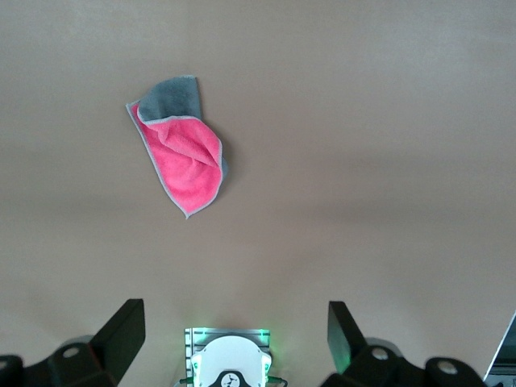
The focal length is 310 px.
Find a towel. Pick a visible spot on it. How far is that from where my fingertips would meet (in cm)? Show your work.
Where the fingertips would meet: at (239, 308), depth ≈ 16.4 cm
Towel: at (183, 147), depth ≈ 51.8 cm
Ahead = object depth − fingertip depth = 51.8 − 16.4 = 35.4 cm
Right of the fingertips ≈ -11.6 cm
Down from the fingertips ≈ -13.9 cm
Total distance = √(ahead² + right² + down²) = √(35.4² + (-11.6)² + (-13.9)²) = 39.8 cm
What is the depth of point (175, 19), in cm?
48.7
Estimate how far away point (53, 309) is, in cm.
67.8
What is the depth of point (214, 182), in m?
0.571
